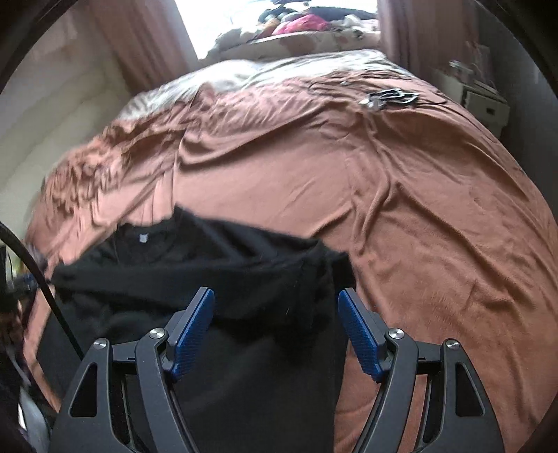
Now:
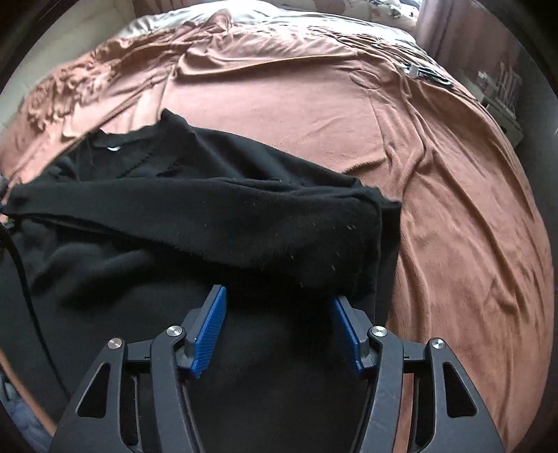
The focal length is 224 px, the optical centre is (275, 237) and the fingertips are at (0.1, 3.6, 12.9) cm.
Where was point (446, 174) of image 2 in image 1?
[413, 201]
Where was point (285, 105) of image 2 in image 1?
[268, 180]
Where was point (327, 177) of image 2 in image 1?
[296, 244]
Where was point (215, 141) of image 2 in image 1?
[216, 229]
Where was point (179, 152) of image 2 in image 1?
[192, 241]
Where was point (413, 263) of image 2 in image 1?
[376, 294]
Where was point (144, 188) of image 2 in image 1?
[169, 270]
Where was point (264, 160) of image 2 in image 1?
[252, 239]
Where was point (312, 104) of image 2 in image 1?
[290, 174]
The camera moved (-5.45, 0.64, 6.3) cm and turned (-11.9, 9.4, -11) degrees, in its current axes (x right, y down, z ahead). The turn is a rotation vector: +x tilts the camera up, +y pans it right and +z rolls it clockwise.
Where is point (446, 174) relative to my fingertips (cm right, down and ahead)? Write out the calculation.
Match in image 1: (413, 201)
Lens distortion: too large to triangulate
Depth ≈ 19.1 cm
Right of the camera ≈ 19.4 cm
Down from the camera ≈ -7.1 cm
Offset = (right, down, depth) − fingertips = (19.4, -7.1, 19.1) − (0.1, 3.6, 12.9) = (19.3, -10.7, 6.2) cm
Between the fingers? no
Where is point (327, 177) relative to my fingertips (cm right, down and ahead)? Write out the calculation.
Match in image 1: (296, 244)
Lens distortion: small
Without the rotation = (296, 244) rotated by (11.9, -9.4, 11) degrees = (262, 198)
Disparity in x = 262 − 327 = -65 px
Pixels from centre = 262 − 275 = -13 px
Depth = (focal length × move right − pixels from centre × move ahead) ÷ disparity = (224 × (-5.45) − (-13) × 6.3) ÷ (-65) = (-1220.8 − (-81.9)) ÷ (-65) = -1138.9 ÷ (-65) = 17.5 cm
Right of the camera ≈ 4.2 cm
Down from the camera ≈ -4.9 cm
Offset = (right, down, depth) − fingertips = (4.2, -4.9, 17.5) − (0.1, 3.6, 12.9) = (4.1, -8.5, 4.6) cm
Between the fingers? no
